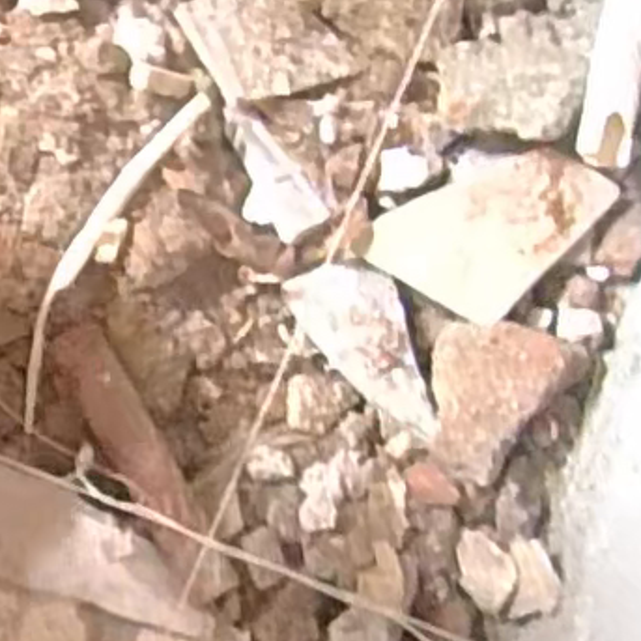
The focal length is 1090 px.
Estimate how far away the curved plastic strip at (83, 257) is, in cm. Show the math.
Opposite edges: (204, 90), (22, 421)
Actual size: about 13.4 cm
Size in the image = sqrt((204 - 22)^2 + (421 - 90)^2) = 378 px
Distance from the camera = focal length * actual size / size in the image = 1090 * 13.4 / 378 = 38.6 cm
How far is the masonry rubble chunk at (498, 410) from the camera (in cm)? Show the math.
Opposite edges: (490, 326), (490, 487)
Actual size: about 5.7 cm
Size in the image = 487 - 326 = 161 px
Distance from the camera = focal length * actual size / size in the image = 1090 * 5.7 / 161 = 38.6 cm
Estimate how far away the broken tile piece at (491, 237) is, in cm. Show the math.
Opposite edges: (417, 293), (558, 152)
Actual size: about 7.4 cm
Size in the image = sqrt((558 - 417)^2 + (293 - 152)^2) = 199 px
Distance from the camera = focal length * actual size / size in the image = 1090 * 7.4 / 199 = 40.5 cm
